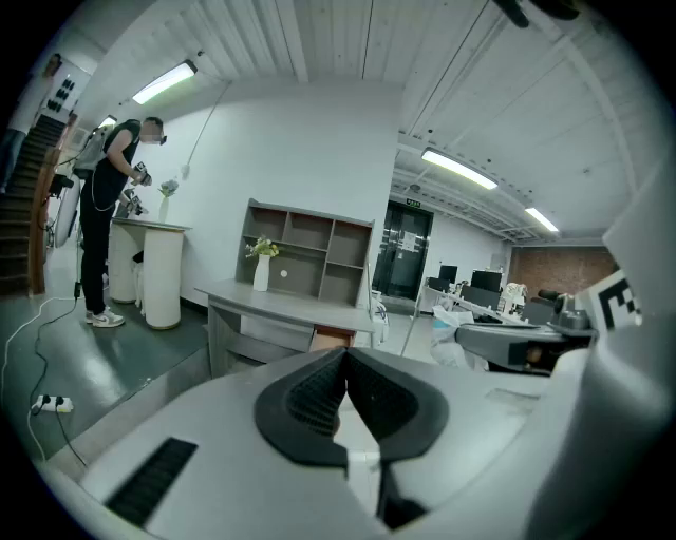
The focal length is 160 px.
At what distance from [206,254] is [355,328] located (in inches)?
53.54

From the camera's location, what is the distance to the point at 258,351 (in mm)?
974

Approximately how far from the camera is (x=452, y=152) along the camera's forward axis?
5.847ft

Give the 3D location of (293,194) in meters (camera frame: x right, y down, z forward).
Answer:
(-0.358, -0.567, 1.111)

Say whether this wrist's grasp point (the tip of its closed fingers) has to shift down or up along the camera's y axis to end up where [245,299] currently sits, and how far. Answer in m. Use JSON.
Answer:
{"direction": "down", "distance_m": 0.106}

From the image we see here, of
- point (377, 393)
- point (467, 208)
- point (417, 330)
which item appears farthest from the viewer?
point (467, 208)

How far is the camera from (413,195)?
3.418 meters

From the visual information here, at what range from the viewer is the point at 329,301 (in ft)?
3.624

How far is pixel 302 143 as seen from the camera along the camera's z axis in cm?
107.9

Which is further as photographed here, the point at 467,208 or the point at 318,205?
the point at 467,208

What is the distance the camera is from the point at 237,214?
3.680 feet

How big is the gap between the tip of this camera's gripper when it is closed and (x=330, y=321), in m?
0.676

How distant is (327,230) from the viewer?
1125 mm

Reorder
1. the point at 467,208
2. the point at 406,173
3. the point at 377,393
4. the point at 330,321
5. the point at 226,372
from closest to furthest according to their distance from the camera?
the point at 377,393 → the point at 330,321 → the point at 226,372 → the point at 406,173 → the point at 467,208

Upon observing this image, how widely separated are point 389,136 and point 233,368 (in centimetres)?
229.7

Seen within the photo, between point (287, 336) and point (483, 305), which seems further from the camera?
point (483, 305)

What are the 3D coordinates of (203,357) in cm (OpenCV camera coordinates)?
(-89.9, 57.6, 77.4)

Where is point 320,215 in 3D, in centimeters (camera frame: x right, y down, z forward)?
(-13.1, -35.3, 100.8)

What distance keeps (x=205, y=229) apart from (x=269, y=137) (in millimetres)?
974

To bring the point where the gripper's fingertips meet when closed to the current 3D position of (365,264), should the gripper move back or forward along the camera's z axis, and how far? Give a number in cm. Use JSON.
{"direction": "forward", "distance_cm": 92.5}

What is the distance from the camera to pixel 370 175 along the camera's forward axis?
3.620 feet

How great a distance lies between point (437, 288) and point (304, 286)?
3.223 metres

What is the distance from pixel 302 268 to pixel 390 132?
1.361 metres

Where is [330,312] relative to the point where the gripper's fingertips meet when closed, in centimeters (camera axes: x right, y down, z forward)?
(-6.7, 19.0, 76.3)

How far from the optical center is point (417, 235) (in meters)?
3.868

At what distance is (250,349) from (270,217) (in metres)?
0.975

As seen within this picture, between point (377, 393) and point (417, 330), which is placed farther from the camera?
point (417, 330)
